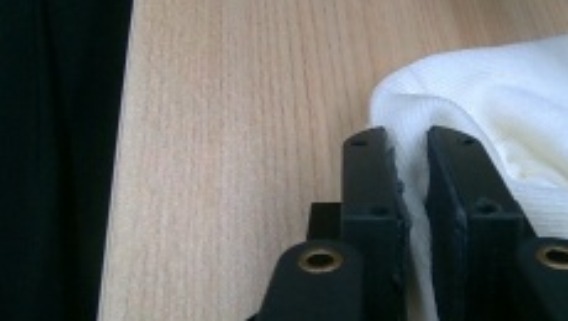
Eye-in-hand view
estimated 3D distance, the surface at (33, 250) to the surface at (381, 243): 125 mm
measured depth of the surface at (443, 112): 101 mm
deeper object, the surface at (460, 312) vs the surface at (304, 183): the surface at (304, 183)
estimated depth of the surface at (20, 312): 161 mm
